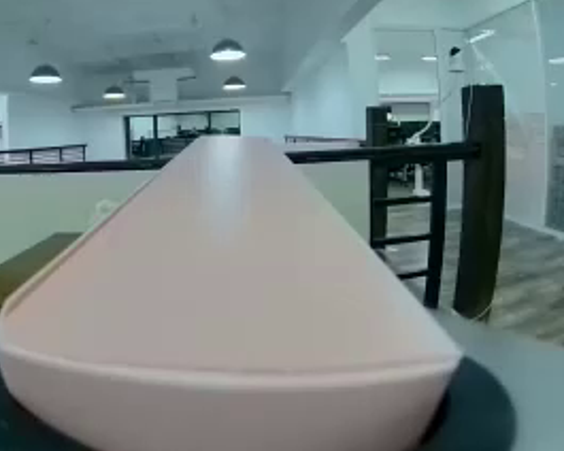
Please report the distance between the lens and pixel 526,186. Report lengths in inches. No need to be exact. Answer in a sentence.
From the viewpoint of this photo, pixel 526,186 is 129 inches away.

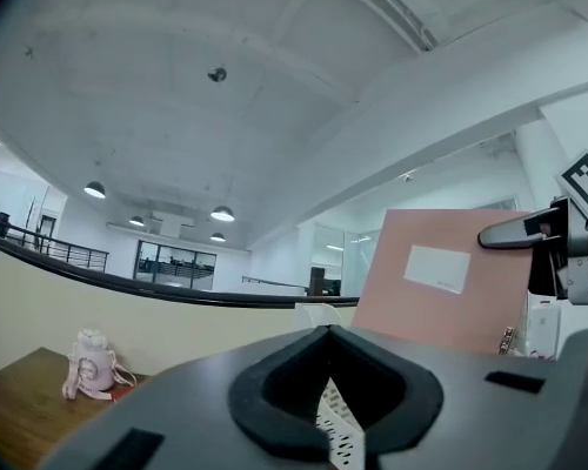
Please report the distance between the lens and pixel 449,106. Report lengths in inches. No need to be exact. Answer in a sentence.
From the viewpoint of this photo, pixel 449,106 is 33 inches away.

